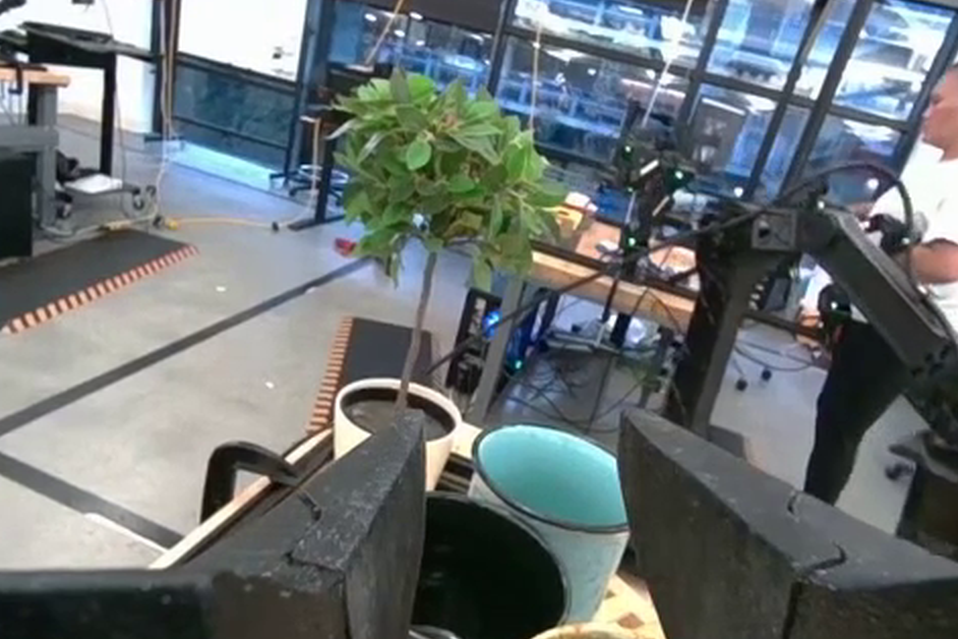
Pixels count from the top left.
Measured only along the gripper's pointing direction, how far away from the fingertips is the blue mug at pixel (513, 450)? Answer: Approx. 0.294 m.
